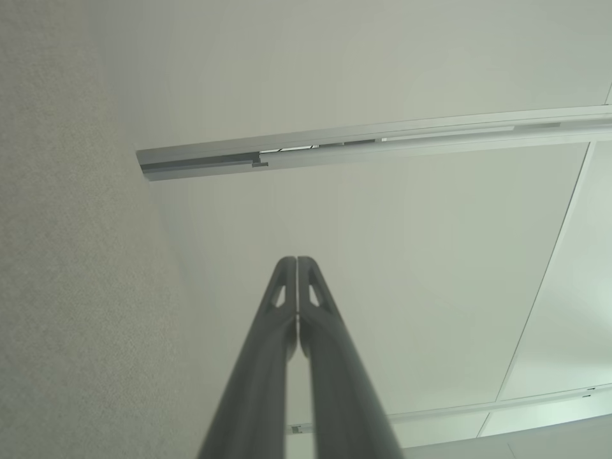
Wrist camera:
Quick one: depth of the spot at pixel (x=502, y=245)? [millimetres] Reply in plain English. In camera coordinates, the spot at pixel (x=502, y=245) has a depth of 842 millimetres.
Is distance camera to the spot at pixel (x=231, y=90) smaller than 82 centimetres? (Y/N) Y.
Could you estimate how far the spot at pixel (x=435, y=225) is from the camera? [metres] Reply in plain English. From the lens, the spot at pixel (x=435, y=225) is about 0.789 metres away.
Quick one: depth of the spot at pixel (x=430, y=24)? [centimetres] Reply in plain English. Relative to the camera, the spot at pixel (x=430, y=24) sits at a depth of 56.9 centimetres.
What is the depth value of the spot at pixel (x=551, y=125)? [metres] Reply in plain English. The depth of the spot at pixel (x=551, y=125) is 0.684 metres.
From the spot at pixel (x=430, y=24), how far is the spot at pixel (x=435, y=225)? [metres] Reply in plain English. The spot at pixel (x=430, y=24) and the spot at pixel (x=435, y=225) sit about 0.432 metres from each other.
